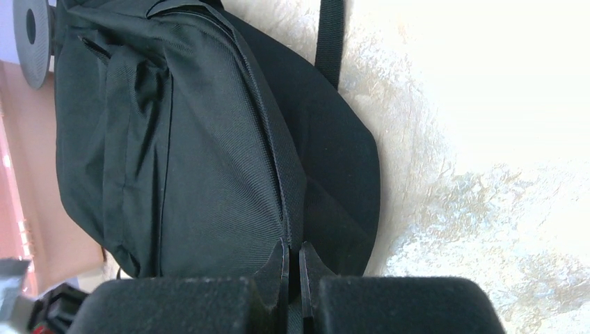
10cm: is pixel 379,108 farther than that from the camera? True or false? True
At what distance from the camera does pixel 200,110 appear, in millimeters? Pixel 200,110 sits about 204mm away.
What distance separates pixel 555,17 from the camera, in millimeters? It's 157mm away.
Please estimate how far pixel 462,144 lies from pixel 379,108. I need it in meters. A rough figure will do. approx 0.06m
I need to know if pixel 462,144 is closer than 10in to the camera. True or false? True
